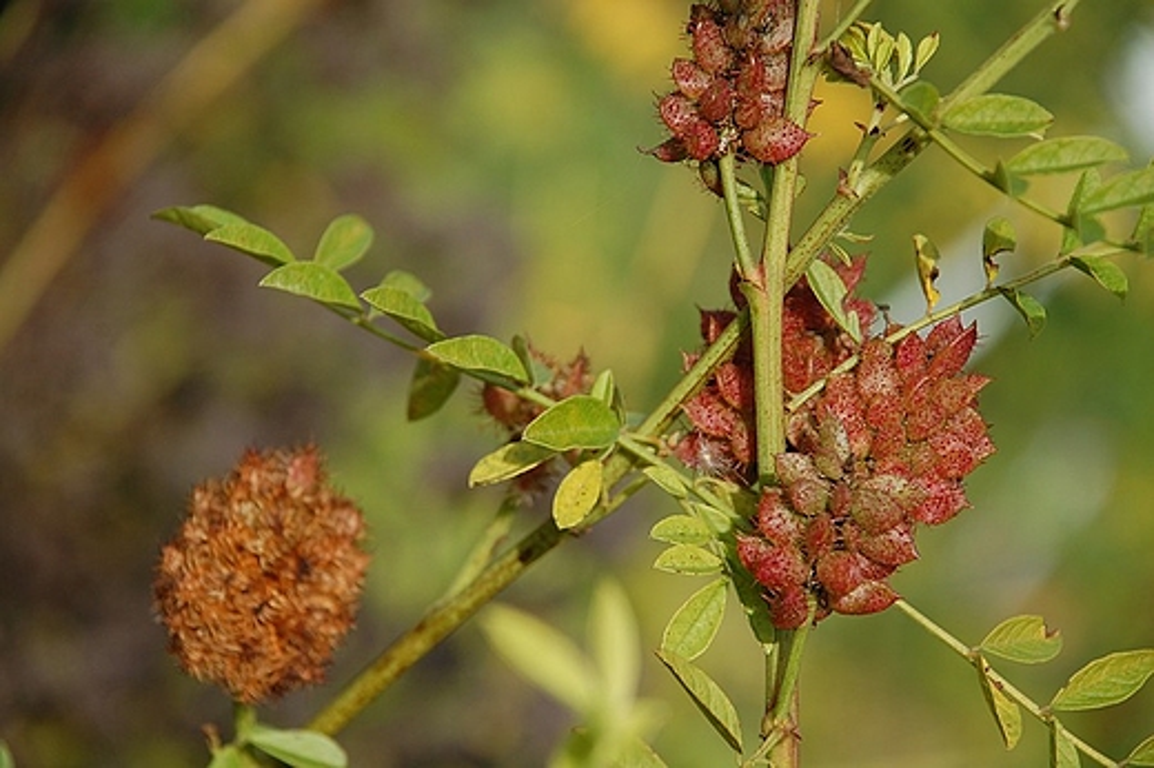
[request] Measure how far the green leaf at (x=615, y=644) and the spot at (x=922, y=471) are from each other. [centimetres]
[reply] 15.7 cm.
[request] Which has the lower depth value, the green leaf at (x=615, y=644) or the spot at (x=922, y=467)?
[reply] The green leaf at (x=615, y=644).
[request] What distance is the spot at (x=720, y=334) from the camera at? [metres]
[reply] 0.555 m.
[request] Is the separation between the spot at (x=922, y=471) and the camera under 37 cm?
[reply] Nope.
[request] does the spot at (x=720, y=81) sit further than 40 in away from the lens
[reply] Nope.
